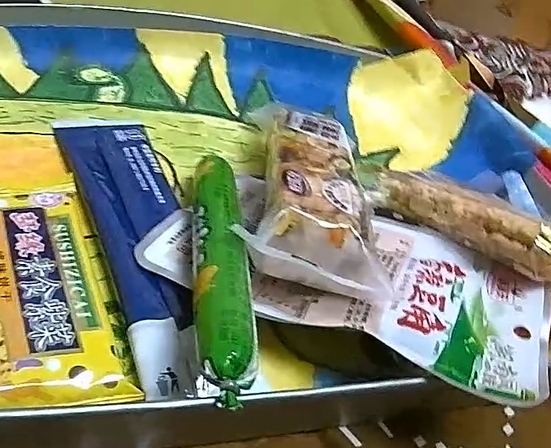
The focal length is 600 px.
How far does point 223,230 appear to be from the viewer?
0.679 ft

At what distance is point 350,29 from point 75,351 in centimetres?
38.9

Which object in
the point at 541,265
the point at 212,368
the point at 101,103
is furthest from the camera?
the point at 101,103

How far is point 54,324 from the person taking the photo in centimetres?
17.8

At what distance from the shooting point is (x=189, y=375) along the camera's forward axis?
183 mm

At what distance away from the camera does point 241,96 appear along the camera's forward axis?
358 mm

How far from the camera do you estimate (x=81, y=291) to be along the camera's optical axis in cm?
19.2

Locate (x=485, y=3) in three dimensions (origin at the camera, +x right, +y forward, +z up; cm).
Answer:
(27.0, 68.1, 28.6)

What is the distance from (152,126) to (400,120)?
18.3cm

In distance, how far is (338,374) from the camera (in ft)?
0.678

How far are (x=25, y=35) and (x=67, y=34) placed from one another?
0.079ft

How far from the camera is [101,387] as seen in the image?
0.167m

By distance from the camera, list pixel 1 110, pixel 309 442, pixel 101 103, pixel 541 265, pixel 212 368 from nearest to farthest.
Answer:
pixel 212 368 → pixel 309 442 → pixel 541 265 → pixel 1 110 → pixel 101 103

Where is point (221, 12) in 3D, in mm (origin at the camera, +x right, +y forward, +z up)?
(-31, 403, 151)

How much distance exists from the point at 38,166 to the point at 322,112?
0.195 metres

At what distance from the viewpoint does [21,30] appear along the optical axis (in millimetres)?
309

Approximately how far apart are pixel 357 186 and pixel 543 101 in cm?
36.0

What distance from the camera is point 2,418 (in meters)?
0.128

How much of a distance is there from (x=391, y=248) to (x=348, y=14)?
1.021ft

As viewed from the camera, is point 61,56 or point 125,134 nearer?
point 125,134

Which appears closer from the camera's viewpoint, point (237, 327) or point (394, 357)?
point (237, 327)

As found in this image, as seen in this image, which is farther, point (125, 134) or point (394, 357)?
point (125, 134)

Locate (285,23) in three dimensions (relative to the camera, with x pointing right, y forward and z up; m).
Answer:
(0.013, 0.429, 0.151)
